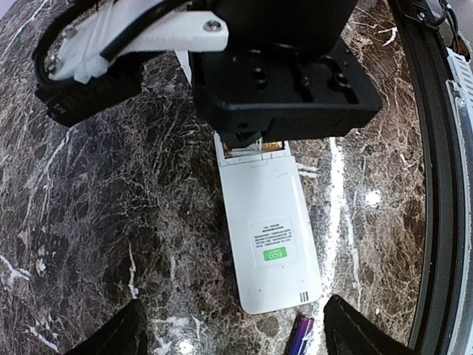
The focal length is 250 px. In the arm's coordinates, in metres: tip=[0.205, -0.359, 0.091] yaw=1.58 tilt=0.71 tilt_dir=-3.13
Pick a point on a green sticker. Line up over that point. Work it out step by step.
Green sticker: at (279, 253)
Going straight down, the gripper lands at: (235, 290)
Offset right in the image ~ 0.029 m
Offset up in the image ~ 0.024 m
Image right, in the arm's axes = (cos(yaw), sin(yaw)) = (cos(1.58), sin(1.58)) = (-0.009, 1.000)
Image up, in the arm's axes = (-sin(yaw), cos(yaw)) = (-1.000, -0.009)
Move = offset right * image right + offset up * image up = 0.029 * (-0.009, 1.000) + 0.024 * (-1.000, -0.009) = (-0.024, 0.029) m
New position = tip + move = (0.205, -0.359) + (-0.024, 0.029) = (0.181, -0.330) m
Distance to move = sqrt((-0.024)**2 + 0.029**2) = 0.038 m
Already lined up (within 0.02 m)? 0.038 >= 0.02, so no
